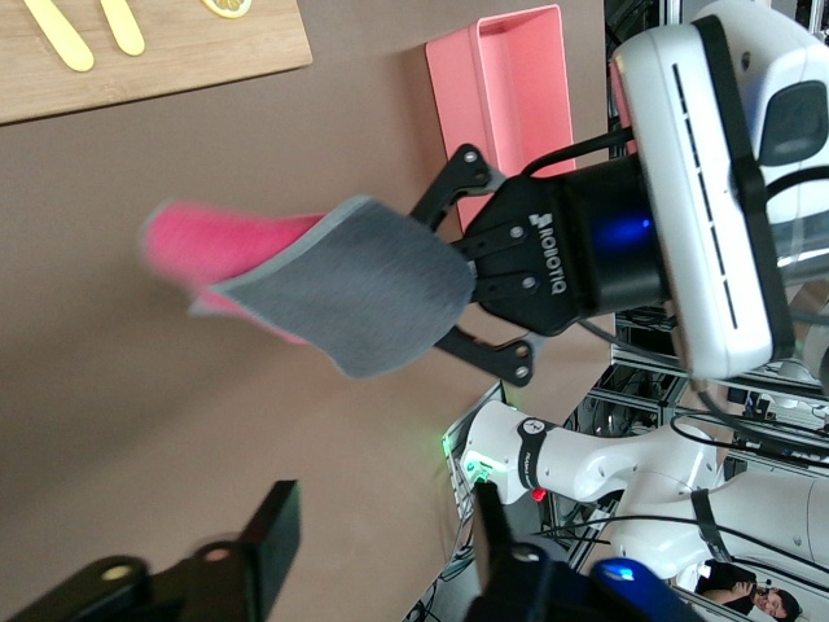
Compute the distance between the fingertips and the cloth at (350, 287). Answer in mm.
About 93 millimeters from the cloth at (350, 287).
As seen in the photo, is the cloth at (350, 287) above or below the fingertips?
The cloth at (350, 287) appears above the fingertips in the photo.
